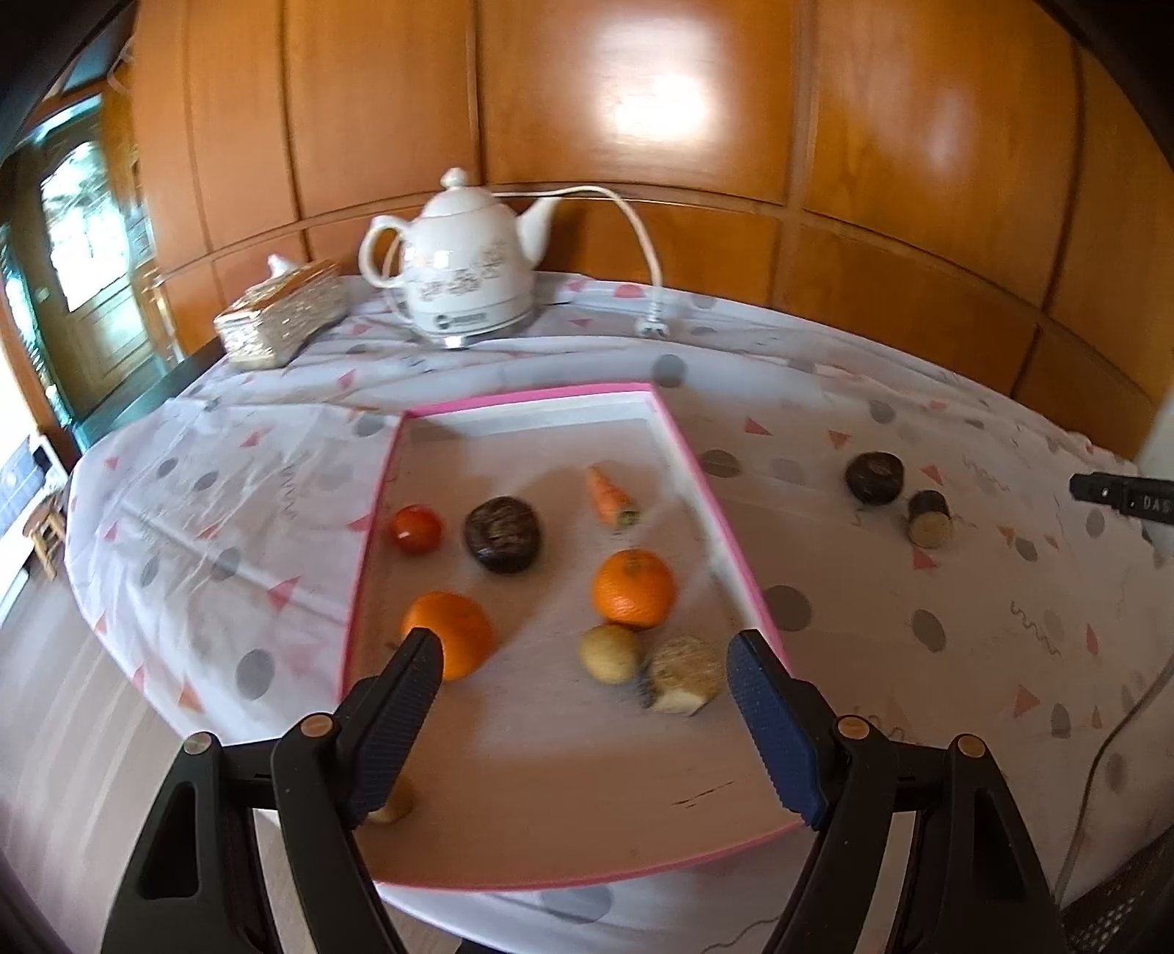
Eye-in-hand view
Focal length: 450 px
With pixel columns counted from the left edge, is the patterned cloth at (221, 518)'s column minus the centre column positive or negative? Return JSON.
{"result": "negative"}
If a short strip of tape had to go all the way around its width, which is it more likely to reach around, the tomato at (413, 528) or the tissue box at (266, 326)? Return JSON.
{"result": "the tomato"}
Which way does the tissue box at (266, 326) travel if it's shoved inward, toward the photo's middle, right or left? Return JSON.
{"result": "right"}
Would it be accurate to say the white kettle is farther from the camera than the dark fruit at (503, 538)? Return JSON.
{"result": "yes"}
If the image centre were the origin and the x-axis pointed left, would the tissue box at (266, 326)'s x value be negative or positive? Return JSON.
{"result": "positive"}
